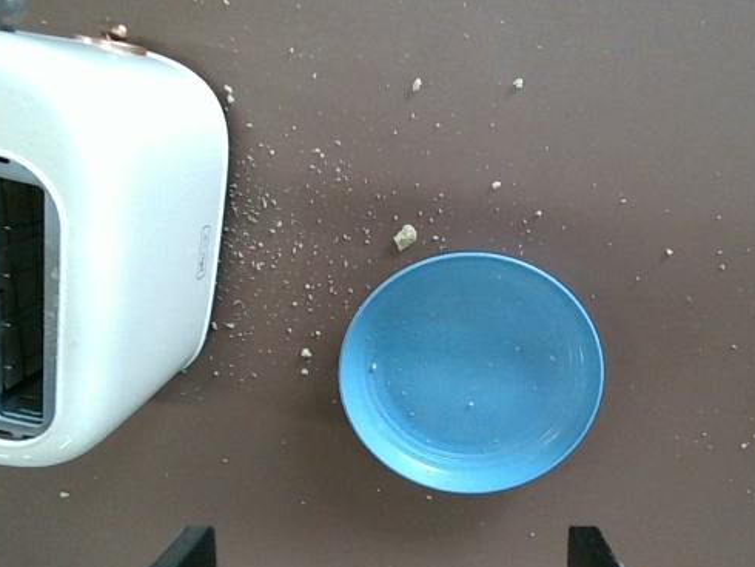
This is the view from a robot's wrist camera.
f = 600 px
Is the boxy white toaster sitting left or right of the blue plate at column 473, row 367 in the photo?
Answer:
left
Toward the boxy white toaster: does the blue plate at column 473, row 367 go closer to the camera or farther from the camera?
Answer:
closer
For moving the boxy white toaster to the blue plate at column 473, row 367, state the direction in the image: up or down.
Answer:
down
